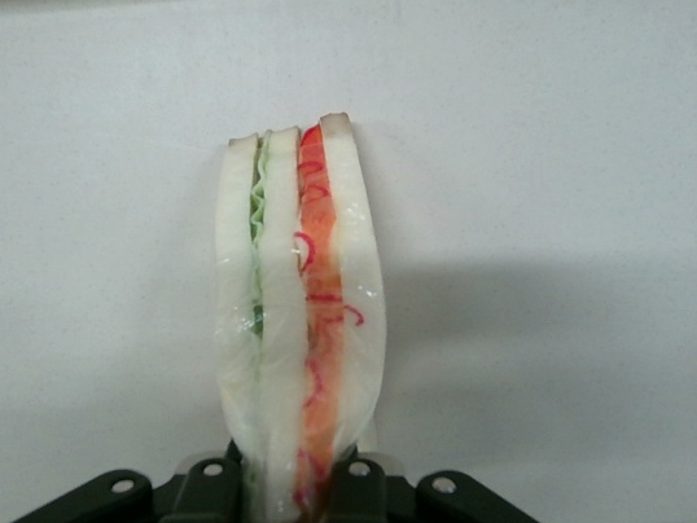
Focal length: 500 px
Let me know whether point (224,385) is farther from the camera than 210 millimeters. Write 1 for yes and 0 for no.
Answer:
0
Which is farther from the spot the photo was taken from, point (95,80) or the sandwich?
Answer:
point (95,80)
does the camera sit more than 100 millimeters from point (159,440)
Write 1 for yes and 0 for no.
Answer:
1
